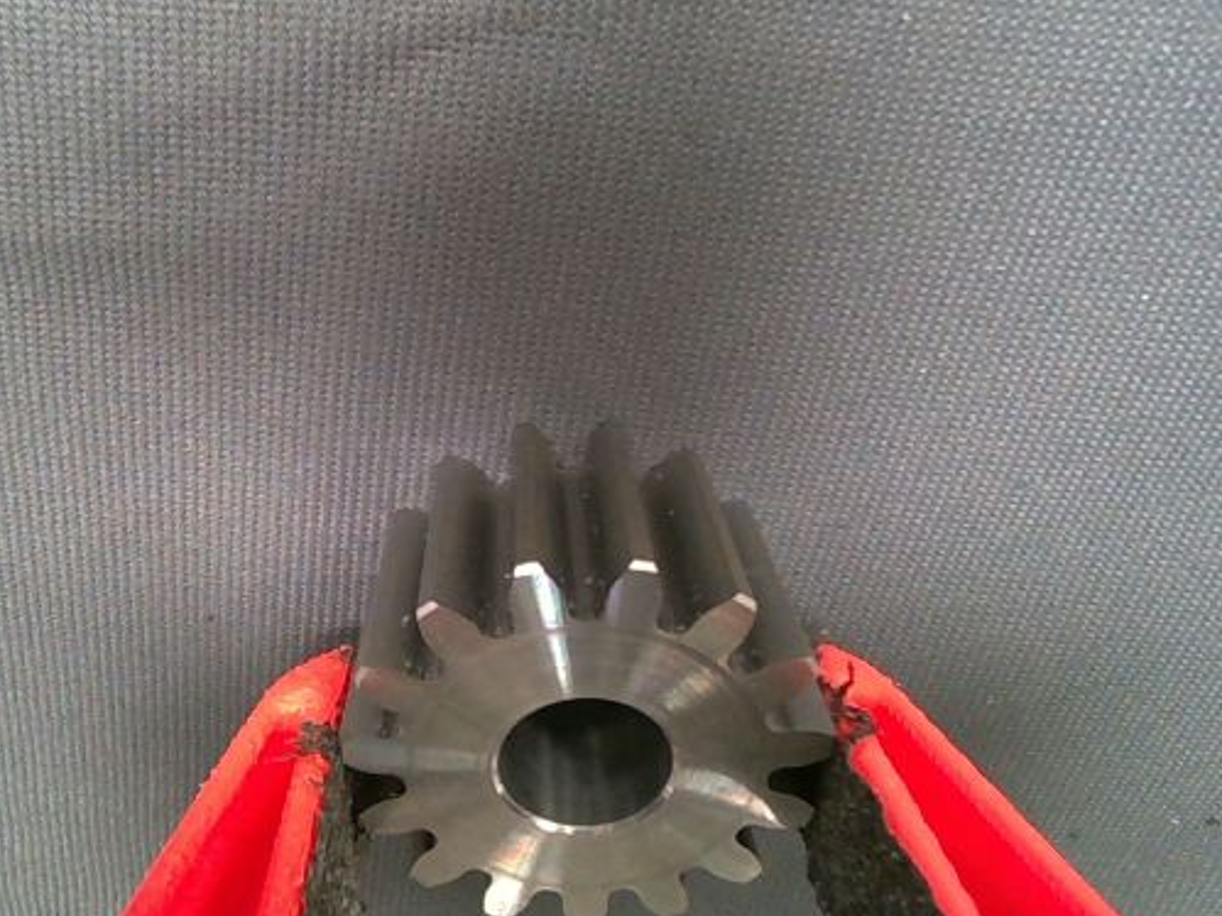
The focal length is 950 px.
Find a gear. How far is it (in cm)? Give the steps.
Location: (508, 689)
Opposite edges: (363, 629), (828, 730)
Apparent size = √((828 − 363)² + (730 − 629)²) = 476 px
Physical size ≈ 4.0 cm
Depth = focal length × physical size / apparent size = 950 × 4.0 / 476 = 8.0 cm
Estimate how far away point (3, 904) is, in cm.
12.9
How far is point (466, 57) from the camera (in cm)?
7.7
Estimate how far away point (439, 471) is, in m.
0.094
